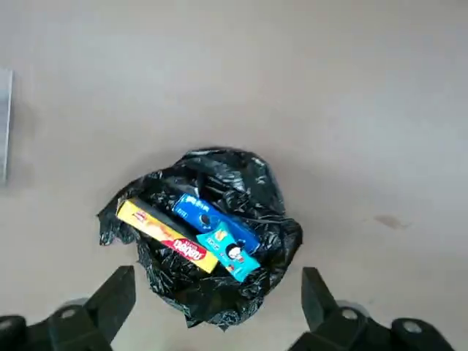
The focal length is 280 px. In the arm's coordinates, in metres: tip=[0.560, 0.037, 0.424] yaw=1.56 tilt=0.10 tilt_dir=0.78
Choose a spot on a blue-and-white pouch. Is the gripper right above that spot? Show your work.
Blue-and-white pouch: at (199, 213)
Where the gripper would land: (219, 170)
Offset right in the image ~ -0.040 m
Offset up in the image ~ -0.086 m
Image right, in the arm's axes = (cos(yaw), sin(yaw)) = (cos(1.56), sin(1.56)) = (0.011, 1.000)
Image up, in the arm's axes = (-sin(yaw), cos(yaw)) = (-1.000, 0.011)
Move = offset right * image right + offset up * image up = -0.040 * (0.011, 1.000) + (-0.086) * (-1.000, 0.011) = (0.086, -0.041) m
Goal = tip + move = (0.560, 0.037) + (0.086, -0.041) = (0.646, -0.004) m
Distance to move = sqrt(0.086**2 + (-0.041)**2) = 0.095 m
Lined up (within 0.02 m)? 0.095 >= 0.02, so no
